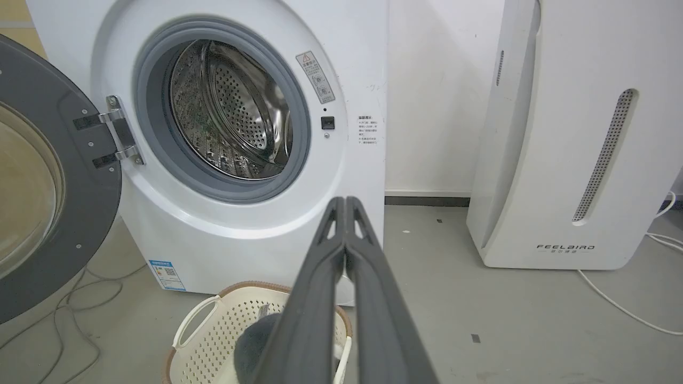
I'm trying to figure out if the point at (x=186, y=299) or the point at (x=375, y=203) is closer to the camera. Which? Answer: the point at (x=375, y=203)
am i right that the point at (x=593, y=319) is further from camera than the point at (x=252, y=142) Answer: no
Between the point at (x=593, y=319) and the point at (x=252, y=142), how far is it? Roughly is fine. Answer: 1064 mm
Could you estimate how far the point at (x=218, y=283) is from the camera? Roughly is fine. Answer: 672 mm
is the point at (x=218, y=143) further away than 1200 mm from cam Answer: no
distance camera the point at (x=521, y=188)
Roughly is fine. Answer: 599 mm
